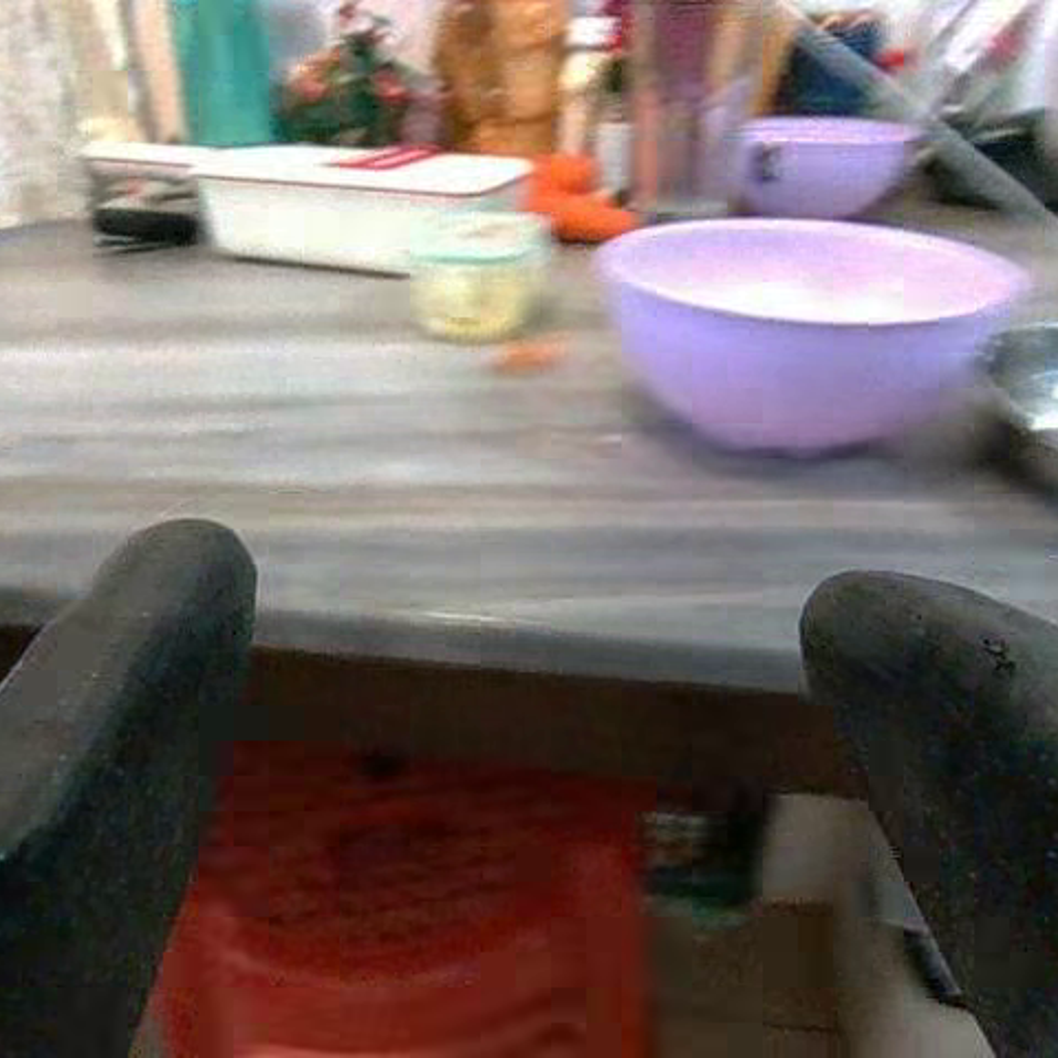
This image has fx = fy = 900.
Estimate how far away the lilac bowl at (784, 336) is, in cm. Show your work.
Actual size ~ 11.5 cm
Endpoints: (617, 330), (979, 343)
Size in pixels = sqrt((979 - 617)**2 + (343 - 330)**2) = 362 px
Distance = focal length * actual size / size in pixels = 900 * 11.5 / 362 = 28.6 cm
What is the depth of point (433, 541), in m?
0.283
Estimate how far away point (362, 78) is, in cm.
68.1
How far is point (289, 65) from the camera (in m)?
0.693
